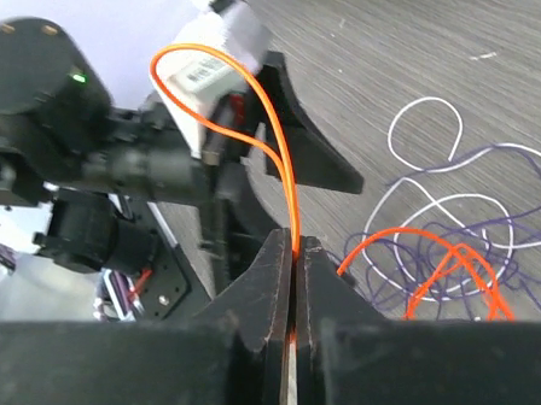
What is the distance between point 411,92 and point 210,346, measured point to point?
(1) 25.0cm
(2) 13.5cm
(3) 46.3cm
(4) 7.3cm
3
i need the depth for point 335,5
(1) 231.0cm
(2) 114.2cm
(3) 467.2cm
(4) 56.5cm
4
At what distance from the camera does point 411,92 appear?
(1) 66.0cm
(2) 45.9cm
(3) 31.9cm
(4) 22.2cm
2
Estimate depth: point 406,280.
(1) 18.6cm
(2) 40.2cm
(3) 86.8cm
2
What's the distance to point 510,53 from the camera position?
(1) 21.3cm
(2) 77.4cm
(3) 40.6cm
3
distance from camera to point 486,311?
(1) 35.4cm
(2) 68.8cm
1
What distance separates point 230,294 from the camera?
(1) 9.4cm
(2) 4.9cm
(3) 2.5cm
1
